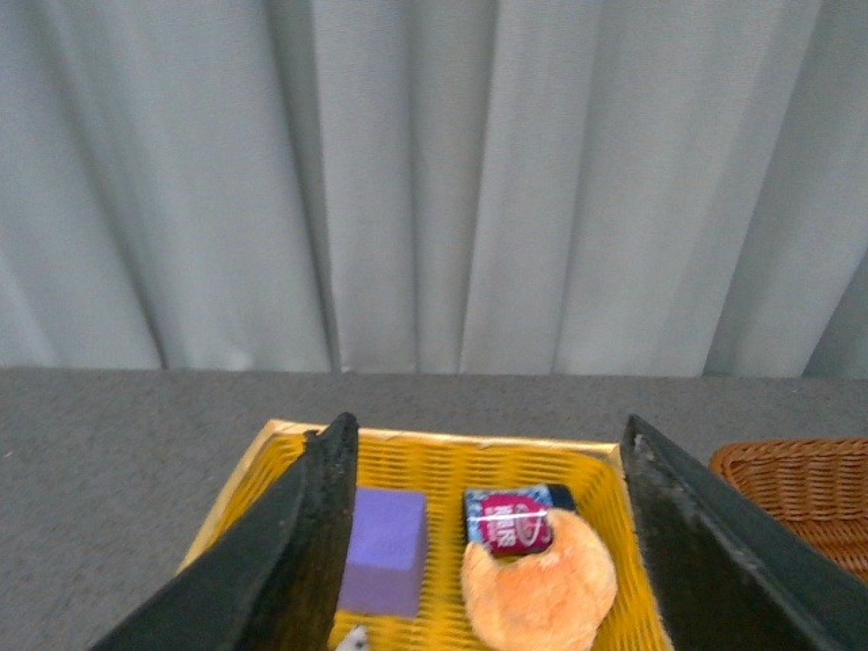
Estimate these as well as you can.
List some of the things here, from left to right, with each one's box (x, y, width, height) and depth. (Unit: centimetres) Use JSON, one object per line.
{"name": "yellow bin", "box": [182, 420, 491, 231], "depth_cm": 41.7}
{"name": "purple block", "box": [338, 487, 89, 130], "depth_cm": 32.0}
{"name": "orange plush toy", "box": [461, 509, 156, 142], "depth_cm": 31.2}
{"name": "brown wicker basket", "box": [709, 438, 159, 142], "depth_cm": 41.0}

